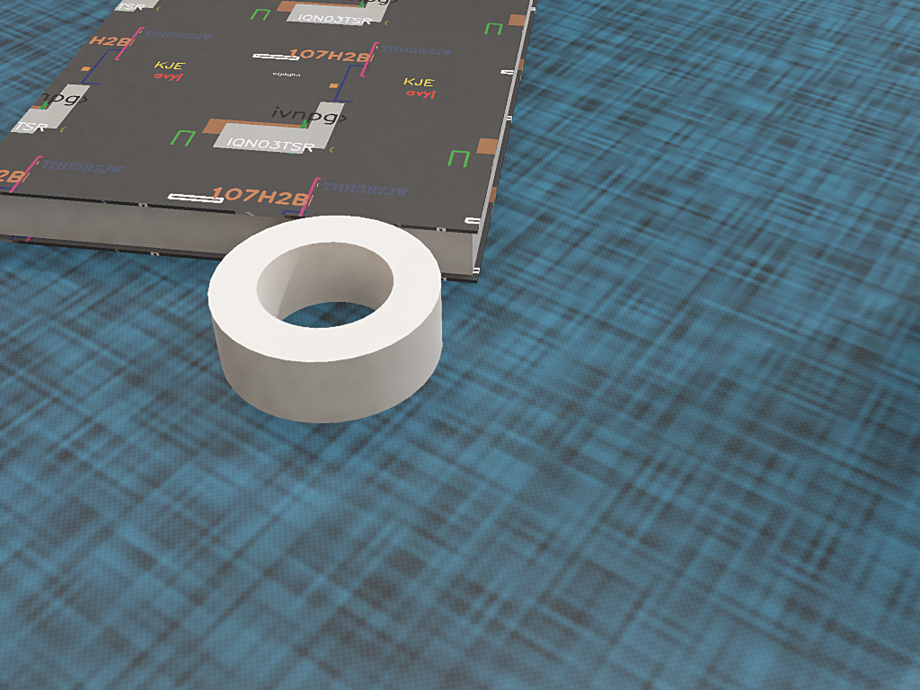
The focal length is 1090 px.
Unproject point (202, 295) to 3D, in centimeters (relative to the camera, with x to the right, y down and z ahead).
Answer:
(-6.6, -1.3, 28.2)

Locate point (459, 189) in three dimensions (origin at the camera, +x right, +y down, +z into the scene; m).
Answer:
(0.000, -0.041, 0.287)

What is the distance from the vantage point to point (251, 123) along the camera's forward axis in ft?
1.02

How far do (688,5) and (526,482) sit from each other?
0.792ft

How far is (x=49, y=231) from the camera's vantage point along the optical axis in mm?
297

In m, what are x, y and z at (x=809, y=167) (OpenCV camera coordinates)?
(0.104, -0.053, 0.324)

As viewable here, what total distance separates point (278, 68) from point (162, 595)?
182mm

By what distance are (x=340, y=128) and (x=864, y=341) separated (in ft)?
0.50

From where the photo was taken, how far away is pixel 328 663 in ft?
0.66

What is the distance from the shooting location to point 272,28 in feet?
1.17

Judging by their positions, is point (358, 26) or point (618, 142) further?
point (358, 26)

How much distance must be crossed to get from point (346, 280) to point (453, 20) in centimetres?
12.8

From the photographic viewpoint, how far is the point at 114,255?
0.966 feet

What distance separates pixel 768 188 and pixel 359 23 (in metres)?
0.14

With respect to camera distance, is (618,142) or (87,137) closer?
(87,137)

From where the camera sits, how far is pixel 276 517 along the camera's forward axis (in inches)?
8.96

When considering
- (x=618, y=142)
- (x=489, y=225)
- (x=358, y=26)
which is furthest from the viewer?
(x=358, y=26)

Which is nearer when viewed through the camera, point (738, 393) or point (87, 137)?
point (738, 393)

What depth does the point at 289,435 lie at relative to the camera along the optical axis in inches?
9.65

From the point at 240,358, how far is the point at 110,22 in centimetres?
17.3

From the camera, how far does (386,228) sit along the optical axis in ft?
0.89

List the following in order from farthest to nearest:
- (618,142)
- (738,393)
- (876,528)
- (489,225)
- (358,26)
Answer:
(358,26) → (618,142) → (489,225) → (738,393) → (876,528)

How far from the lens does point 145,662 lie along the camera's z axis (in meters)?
0.20
